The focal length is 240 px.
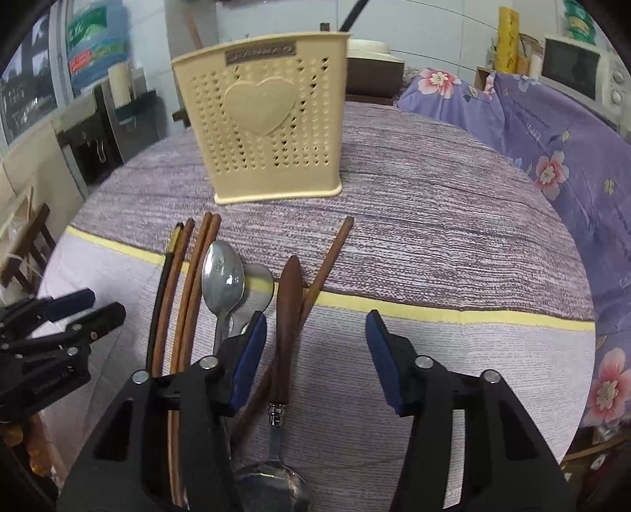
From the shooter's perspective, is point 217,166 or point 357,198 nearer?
point 217,166

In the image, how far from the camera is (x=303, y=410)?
0.365ft

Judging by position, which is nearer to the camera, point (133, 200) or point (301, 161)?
point (301, 161)

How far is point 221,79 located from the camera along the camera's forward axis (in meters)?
0.141

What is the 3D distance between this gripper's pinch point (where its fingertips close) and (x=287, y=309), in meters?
0.022

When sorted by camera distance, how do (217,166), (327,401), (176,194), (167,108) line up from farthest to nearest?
(167,108), (176,194), (217,166), (327,401)

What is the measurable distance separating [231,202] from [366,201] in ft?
0.446

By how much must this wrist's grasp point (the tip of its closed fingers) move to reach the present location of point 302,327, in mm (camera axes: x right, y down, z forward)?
(-10, 9, 16)

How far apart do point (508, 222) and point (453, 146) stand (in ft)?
0.654

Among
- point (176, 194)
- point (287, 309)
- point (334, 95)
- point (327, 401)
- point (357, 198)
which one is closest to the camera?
point (327, 401)

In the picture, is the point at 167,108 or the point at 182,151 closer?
the point at 182,151

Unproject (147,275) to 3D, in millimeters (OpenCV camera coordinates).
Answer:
(-149, 19, 176)

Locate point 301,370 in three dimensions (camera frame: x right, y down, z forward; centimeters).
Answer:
(-0.9, 6.7, 12.7)

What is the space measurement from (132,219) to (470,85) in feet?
3.049

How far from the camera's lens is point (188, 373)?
67mm

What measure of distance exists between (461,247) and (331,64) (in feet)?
0.601

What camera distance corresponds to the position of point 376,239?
0.640 feet

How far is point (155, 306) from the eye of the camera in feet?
0.501

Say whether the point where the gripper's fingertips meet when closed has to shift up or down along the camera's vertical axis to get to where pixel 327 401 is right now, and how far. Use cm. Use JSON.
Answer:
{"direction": "down", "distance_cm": 4.4}

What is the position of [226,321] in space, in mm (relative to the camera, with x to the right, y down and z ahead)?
(-59, 44, 146)

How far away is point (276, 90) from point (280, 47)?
3.7 cm

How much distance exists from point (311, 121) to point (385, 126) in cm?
27.3

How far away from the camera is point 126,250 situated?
7.81 inches

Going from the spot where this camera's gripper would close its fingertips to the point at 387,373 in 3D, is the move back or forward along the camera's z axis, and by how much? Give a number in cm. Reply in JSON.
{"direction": "back", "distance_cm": 5.0}

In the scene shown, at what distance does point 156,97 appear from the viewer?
65.4 cm

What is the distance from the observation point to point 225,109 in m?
0.162

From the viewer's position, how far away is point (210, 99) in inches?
6.08
